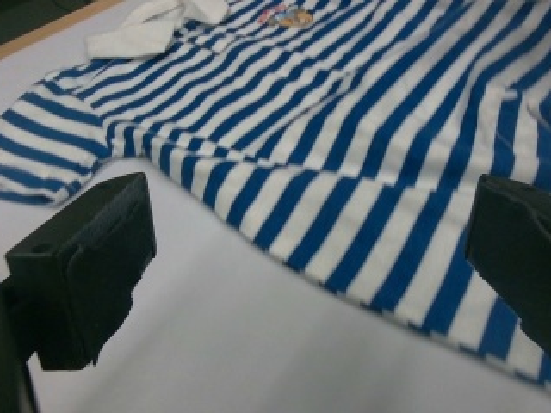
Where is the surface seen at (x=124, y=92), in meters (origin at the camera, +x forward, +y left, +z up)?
(0.270, 0.108, 0.082)

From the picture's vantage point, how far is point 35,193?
21.3cm

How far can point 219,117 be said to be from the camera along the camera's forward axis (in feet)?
0.773

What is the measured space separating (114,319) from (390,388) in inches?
3.68

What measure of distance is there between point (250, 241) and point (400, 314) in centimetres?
7.2

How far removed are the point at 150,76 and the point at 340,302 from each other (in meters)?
0.225

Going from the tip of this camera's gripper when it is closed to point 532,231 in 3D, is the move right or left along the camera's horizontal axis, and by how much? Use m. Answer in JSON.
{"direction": "right", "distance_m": 0.040}

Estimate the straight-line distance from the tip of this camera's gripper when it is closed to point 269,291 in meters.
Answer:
0.057

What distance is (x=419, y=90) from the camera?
220mm

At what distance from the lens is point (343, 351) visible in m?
0.134

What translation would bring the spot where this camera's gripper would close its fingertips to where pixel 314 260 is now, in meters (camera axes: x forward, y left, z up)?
(0.045, -0.004, -0.021)

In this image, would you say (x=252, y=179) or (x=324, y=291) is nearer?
(x=324, y=291)

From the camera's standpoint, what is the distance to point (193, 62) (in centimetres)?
28.8

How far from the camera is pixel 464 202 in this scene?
159 millimetres

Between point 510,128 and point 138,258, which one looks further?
point 510,128

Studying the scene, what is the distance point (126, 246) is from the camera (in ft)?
0.279

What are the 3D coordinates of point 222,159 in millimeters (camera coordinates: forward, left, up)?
(193, 27, 24)

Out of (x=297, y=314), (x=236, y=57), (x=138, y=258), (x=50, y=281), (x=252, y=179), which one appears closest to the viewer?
(x=50, y=281)

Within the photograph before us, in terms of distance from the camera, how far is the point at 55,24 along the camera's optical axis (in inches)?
17.34

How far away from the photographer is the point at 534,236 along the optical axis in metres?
0.075

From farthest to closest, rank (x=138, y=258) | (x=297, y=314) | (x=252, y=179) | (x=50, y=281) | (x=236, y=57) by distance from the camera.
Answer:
(x=236, y=57)
(x=252, y=179)
(x=297, y=314)
(x=138, y=258)
(x=50, y=281)

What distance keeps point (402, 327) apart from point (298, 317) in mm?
39

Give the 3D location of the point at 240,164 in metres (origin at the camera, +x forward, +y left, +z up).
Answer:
(0.186, 0.017, 0.021)

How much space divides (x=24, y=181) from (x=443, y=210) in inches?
9.04

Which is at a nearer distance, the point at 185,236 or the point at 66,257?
the point at 66,257

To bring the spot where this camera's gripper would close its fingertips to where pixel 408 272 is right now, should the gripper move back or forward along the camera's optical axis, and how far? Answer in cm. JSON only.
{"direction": "forward", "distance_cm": 3.6}

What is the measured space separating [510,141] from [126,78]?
0.258 meters
